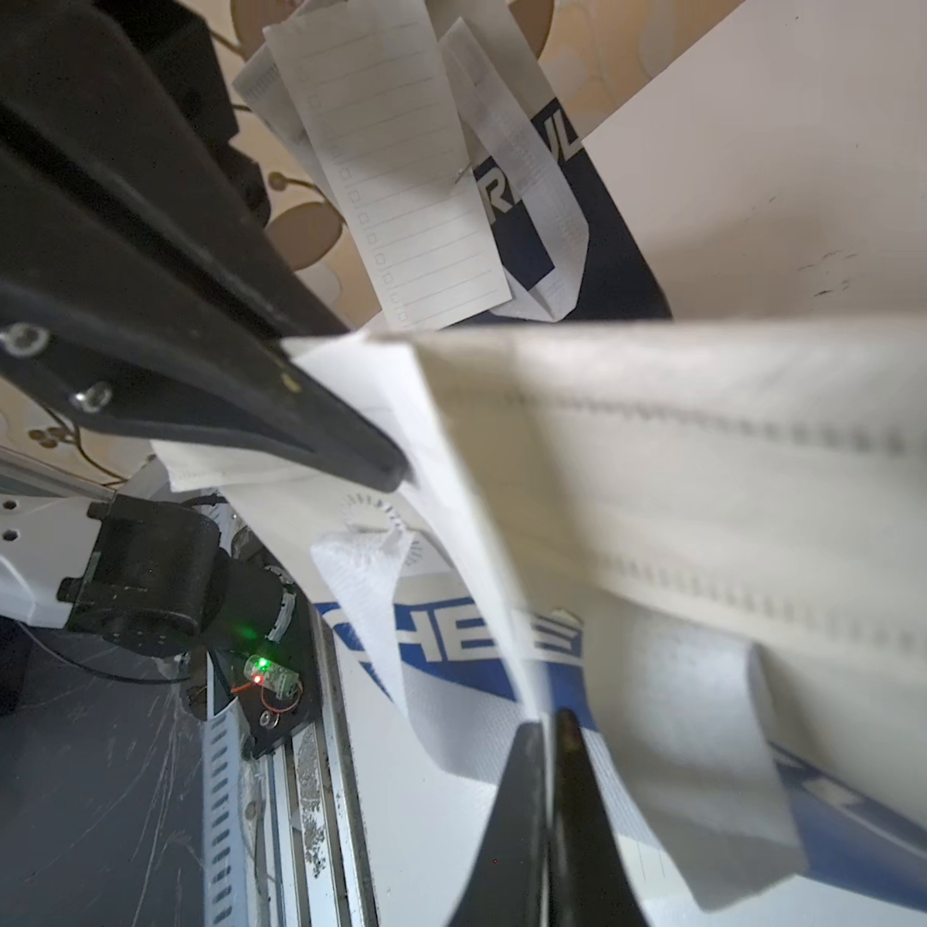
Query: By how much should the gripper move forward to bring its tips level with the lined receipt @ column 355, row 52 (centimetres)? Leave out the unit.
Result: 20.4
Query: How far must the arm move sideways so the gripper is aligned with the lined receipt @ column 355, row 52 (centimetres)?
Result: 7.9 to the left
Query: In the end effector frame, what up/down move lines me up with the lined receipt @ column 355, row 52 (centimetres)?
Result: 13.2 up
